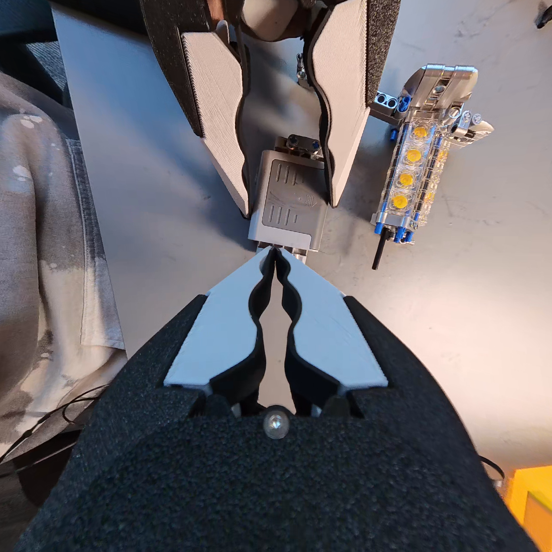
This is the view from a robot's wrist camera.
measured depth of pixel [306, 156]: 17.0 centimetres.
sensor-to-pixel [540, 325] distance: 24.0 centimetres.
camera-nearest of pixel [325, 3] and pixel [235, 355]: Pixel [235, 355].
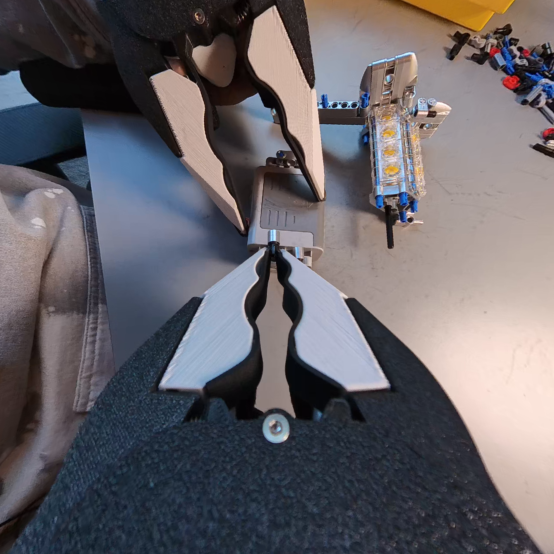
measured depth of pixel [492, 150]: 23.1 centimetres.
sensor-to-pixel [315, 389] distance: 6.9 centimetres.
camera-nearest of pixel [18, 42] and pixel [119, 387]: Pixel [119, 387].
